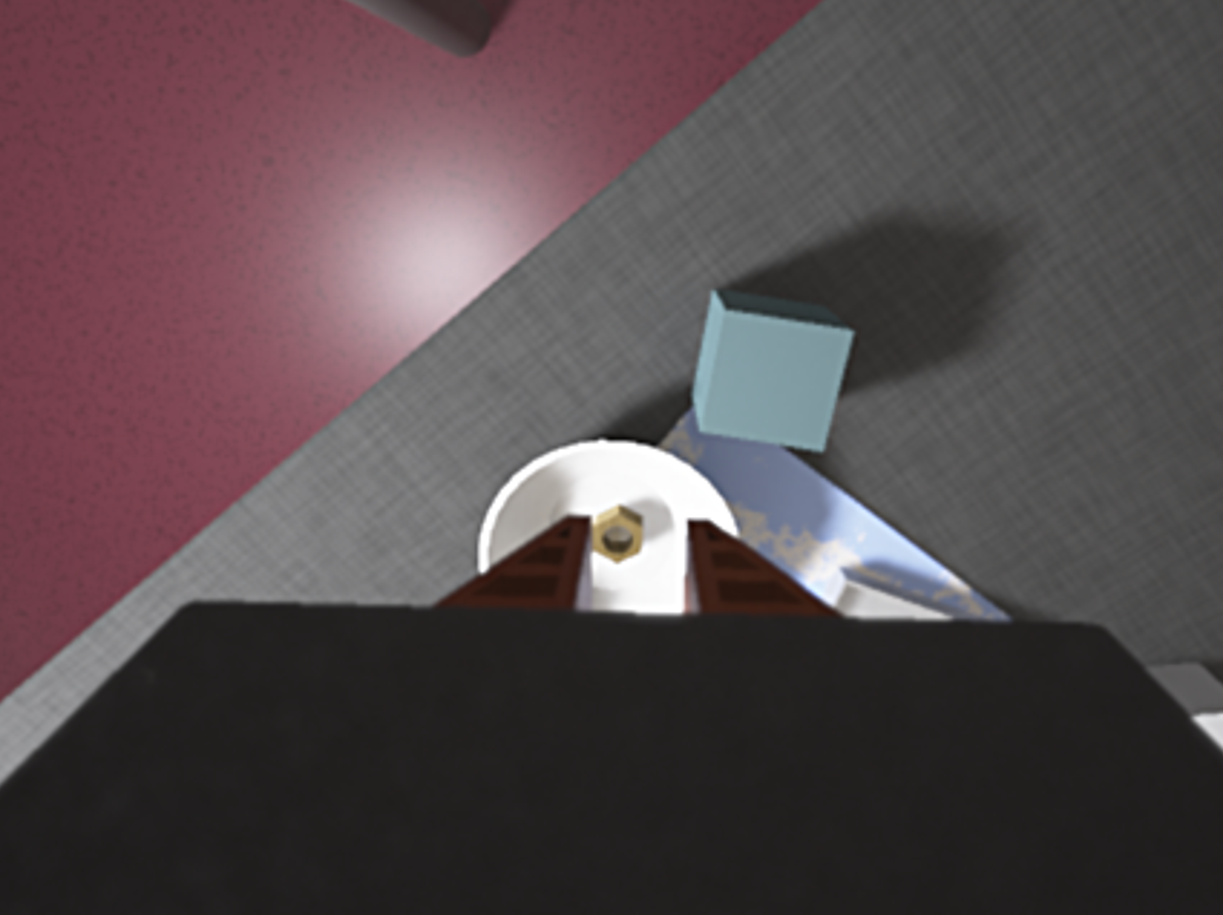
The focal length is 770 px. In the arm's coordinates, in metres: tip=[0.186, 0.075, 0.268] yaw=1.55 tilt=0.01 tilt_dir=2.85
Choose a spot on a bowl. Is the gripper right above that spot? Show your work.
Bowl: pixel (599, 493)
Going straight down, the gripper lands at: (641, 292)
Error right in the picture ≈ -0.020 m
Error up in the picture ≈ -0.106 m
Picture right, in the arm's axes = (cos(yaw), sin(yaw)) = (cos(1.55), sin(1.55)) = (0.021, 1.000)
Picture up, in the arm's axes = (-sin(yaw), cos(yaw)) = (-1.000, 0.021)
Move = error right × picture right + error up × picture up = -0.020 × (0.021, 1.000) + (-0.106) × (-1.000, 0.021) = (0.106, -0.022) m
Target = tip + move = (0.186, 0.075) + (0.106, -0.022) = (0.292, 0.053) m
Distance to move = √(0.106² + (-0.022)²) = 0.108 m
Lined up (within 0.02 m)? 0.108 ≥ 0.02, so no
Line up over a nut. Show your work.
Nut: pixel (617, 548)
Going straight down, the gripper lands at: (641, 292)
Error right in the picture ≈ -0.010 m
Error up in the picture ≈ -0.134 m
Picture right, in the arm's axes = (cos(yaw), sin(yaw)) = (cos(1.55), sin(1.55)) = (0.021, 1.000)
Picture up, in the arm's axes = (-sin(yaw), cos(yaw)) = (-1.000, 0.021)
Move = error right × picture right + error up × picture up = -0.010 × (0.021, 1.000) + (-0.134) × (-1.000, 0.021) = (0.134, -0.013) m
Target = tip + move = (0.186, 0.075) + (0.134, -0.013) = (0.320, 0.062) m
Distance to move = √(0.134² + (-0.013)²) = 0.135 m
Lined up before the move (within 0.02 m)? 0.135 ≥ 0.02, so no
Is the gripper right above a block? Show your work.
Block: pixel (769, 369)
Going straight down, the gripper lands at: (641, 292)
Error right in the picture ≈ 0.057 m
Error up in the picture ≈ -0.024 m
Picture right, in the arm's axes = (cos(yaw), sin(yaw)) = (cos(1.55), sin(1.55)) = (0.021, 1.000)
Picture up, in the arm's axes = (-sin(yaw), cos(yaw)) = (-1.000, 0.021)
Move = error right × picture right + error up × picture up = 0.057 × (0.021, 1.000) + (-0.024) × (-1.000, 0.021) = (0.025, 0.056) m
Target = tip + move = (0.186, 0.075) + (0.025, 0.056) = (0.211, 0.131) m
Distance to move = √(0.025² + 0.056²) = 0.061 m
Lined up (within 0.02 m)? 0.061 ≥ 0.02, so no
